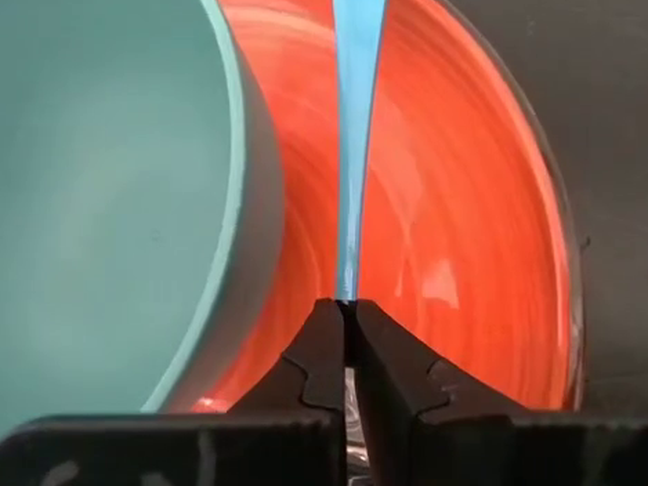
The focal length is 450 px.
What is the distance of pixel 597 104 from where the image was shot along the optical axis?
144 millimetres

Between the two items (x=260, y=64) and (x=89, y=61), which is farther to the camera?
(x=260, y=64)

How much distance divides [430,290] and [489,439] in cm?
9.6

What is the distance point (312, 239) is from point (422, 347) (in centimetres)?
7.9

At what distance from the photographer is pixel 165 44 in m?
0.135

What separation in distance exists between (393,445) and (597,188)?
0.113 metres

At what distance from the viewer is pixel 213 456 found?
0.035m

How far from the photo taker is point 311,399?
60mm

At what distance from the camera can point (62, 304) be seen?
16.1cm

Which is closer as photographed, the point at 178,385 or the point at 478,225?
the point at 178,385

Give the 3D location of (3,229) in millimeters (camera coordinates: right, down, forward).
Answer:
(-121, -5, 162)

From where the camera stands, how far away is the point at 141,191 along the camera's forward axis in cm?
16.4

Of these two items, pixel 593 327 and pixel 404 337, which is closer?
pixel 404 337

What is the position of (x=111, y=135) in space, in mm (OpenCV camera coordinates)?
(-78, -39, 161)

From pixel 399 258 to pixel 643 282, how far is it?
0.071 m

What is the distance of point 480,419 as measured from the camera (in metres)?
0.044

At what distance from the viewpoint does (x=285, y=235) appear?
154 millimetres

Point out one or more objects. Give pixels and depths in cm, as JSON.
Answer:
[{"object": "flat round red plate", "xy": [456, 200], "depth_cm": 13.5}, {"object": "teal bowl", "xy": [43, 188], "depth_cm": 16.7}]
